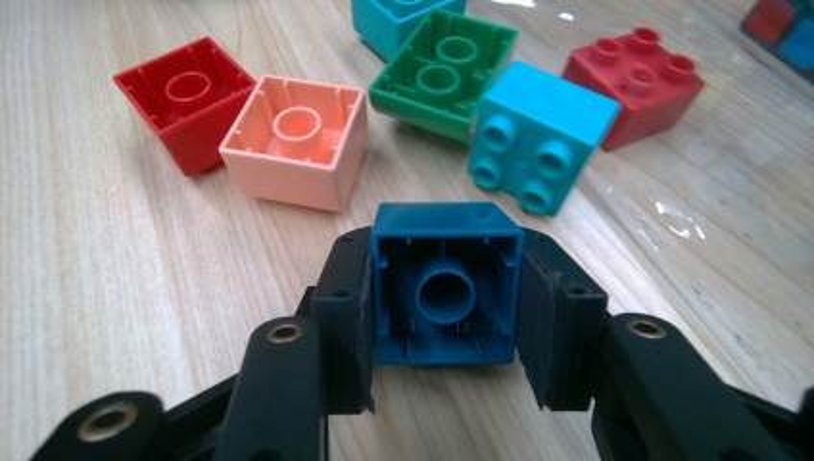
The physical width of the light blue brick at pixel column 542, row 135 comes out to 3.1 cm.
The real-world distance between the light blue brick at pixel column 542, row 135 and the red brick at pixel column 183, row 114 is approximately 10.3 cm.
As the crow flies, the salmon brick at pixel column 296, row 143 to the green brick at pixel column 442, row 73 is 5.1 cm.
